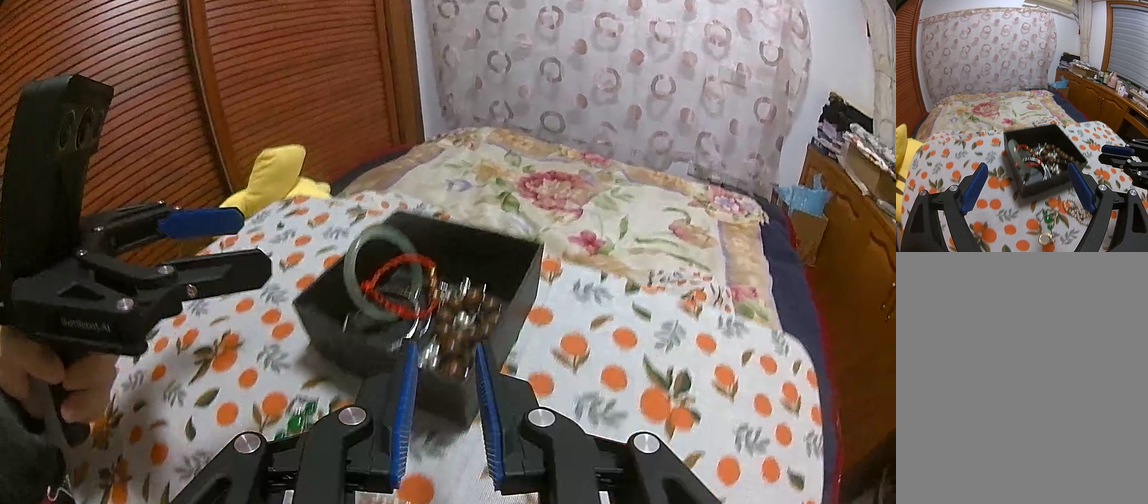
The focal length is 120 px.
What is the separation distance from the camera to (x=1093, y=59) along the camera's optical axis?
157.7cm

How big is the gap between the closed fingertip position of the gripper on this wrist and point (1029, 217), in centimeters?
11.3

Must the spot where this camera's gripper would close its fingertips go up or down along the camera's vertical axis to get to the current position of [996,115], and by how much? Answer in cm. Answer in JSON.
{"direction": "up", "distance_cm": 12.6}

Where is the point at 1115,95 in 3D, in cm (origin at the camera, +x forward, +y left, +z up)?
(103.4, -107.3, 38.0)

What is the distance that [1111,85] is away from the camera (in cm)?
125.3

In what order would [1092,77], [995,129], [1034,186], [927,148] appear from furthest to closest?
[1092,77] > [995,129] > [927,148] > [1034,186]

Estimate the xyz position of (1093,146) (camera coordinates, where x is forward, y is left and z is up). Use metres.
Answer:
(0.300, -0.211, -0.059)

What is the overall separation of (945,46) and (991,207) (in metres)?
2.114

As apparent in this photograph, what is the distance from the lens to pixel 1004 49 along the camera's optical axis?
1.625 m

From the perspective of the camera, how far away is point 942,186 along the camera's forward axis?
0.181 metres

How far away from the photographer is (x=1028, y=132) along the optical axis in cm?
26.2

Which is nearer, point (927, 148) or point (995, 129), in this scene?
point (927, 148)

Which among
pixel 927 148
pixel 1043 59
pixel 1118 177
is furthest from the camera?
pixel 1043 59

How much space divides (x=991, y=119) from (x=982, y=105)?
0.290m

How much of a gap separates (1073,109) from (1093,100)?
564mm

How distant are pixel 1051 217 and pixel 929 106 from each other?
7.669ft

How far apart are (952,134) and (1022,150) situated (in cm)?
48.4

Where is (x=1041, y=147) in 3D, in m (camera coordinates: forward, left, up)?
(0.268, -0.044, -0.050)

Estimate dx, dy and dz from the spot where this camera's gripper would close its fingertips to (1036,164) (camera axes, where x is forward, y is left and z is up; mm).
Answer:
(104, -22, -38)

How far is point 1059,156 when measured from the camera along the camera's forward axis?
23.6 centimetres

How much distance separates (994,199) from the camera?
0.586 feet

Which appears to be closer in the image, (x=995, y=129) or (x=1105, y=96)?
(x=995, y=129)

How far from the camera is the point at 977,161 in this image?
9.67 inches

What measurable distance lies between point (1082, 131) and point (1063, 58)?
6.732 feet

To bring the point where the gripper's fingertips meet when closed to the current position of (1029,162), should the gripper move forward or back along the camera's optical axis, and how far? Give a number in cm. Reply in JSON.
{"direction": "forward", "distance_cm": 11.0}

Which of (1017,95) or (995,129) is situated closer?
(995,129)

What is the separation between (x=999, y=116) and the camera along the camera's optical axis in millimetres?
937
